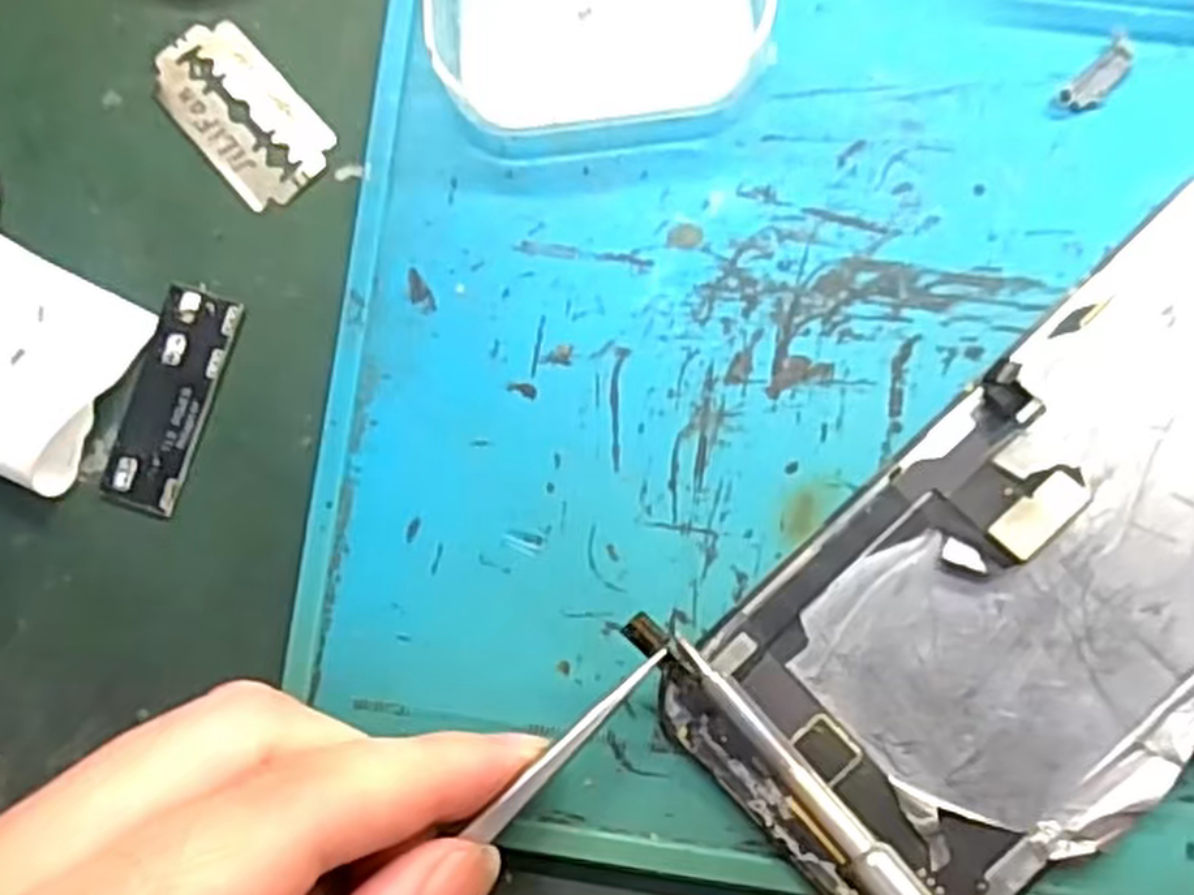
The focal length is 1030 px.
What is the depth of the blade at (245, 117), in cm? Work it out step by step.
Edges: (175, 40), (308, 187)
Real size ≈ 4.0 cm
Size in the image = √((308 − 175)² + (187 − 40)²) = 198 px
Depth = focal length × real size ÷ size in the image = 1030 × 4.0 ÷ 198 = 20.8 cm
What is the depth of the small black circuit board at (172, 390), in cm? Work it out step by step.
Edges: (209, 293), (131, 509)
Real size ≈ 4.5 cm
Size in the image = √((209 − 131)² + (509 − 293)²) = 230 px
Depth = focal length × real size ÷ size in the image = 1030 × 4.5 ÷ 230 = 20.2 cm
